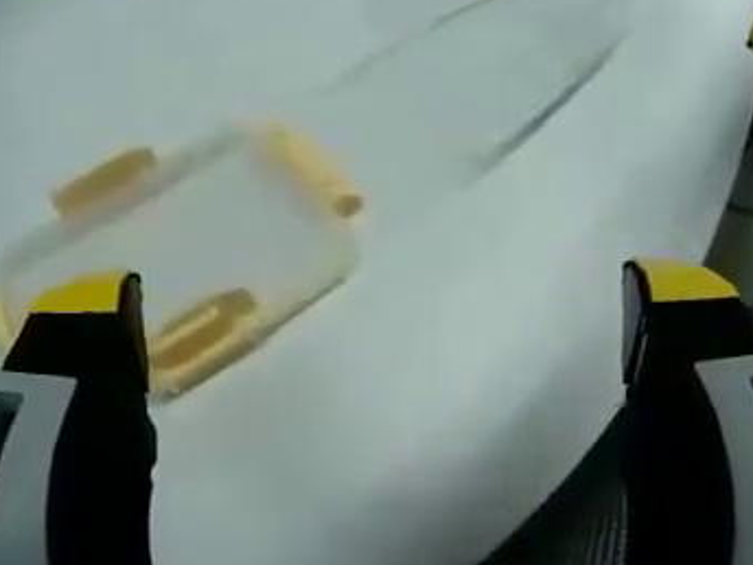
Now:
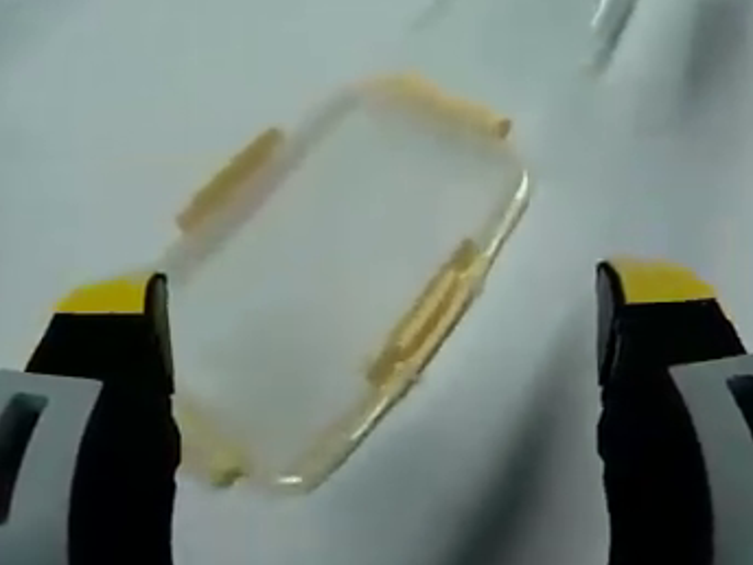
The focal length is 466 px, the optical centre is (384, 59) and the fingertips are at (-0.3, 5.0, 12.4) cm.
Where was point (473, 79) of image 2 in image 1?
[353, 148]
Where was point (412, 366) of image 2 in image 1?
[169, 380]
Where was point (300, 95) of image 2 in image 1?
[202, 121]
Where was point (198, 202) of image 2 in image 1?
[71, 189]
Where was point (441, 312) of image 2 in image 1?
[199, 343]
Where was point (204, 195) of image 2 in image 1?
[78, 186]
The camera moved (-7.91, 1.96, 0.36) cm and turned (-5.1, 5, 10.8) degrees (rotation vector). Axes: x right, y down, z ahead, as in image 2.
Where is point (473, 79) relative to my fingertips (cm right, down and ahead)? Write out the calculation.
Same point in image 1: (353, 148)
Lens distortion: small
Without the rotation = (353, 148) rotated by (5.1, -5, -10.8) degrees = (326, 114)
Shift in x = 326 - 473 = -147 px
Pixels from centre = 326 - 384 = -58 px
Depth = (focal length * move right - pixels from centre * move ahead) / shift = (466 * (-7.91) - (-58) * 0.36) / (-147) = (-3686.06 - (-20.88)) / (-147) = -3665.18 / (-147) = 24.9 cm
Right of the camera = (x - centre x) * depth / focal length = (473 - 384) * 24.9 / 466 = 4.8 cm
Down from the camera = (y - centre y) * depth / focal length = (79 - 59) * 24.9 / 466 = 1.1 cm
From the fingertips = (right, down, depth) - fingertips = (4.8, 1.1, 24.9) - (-0.3, 5.0, 12.4) = (5.1, -3.9, 12.5) cm
Between the fingers? no
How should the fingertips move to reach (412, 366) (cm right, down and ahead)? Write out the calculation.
Same point in image 1: (169, 380)
Lens distortion: too large to triangulate
Depth by eye ~ 13.3 cm
Right of the camera ~ 1.0 cm
Down from the camera ~ 10.4 cm
From the fingertips = (right, down, depth) - fingertips = (1.0, 10.4, 13.3) - (-0.3, 5.0, 12.4) = (1.3, 5.4, 0.9) cm
Between the fingers? no
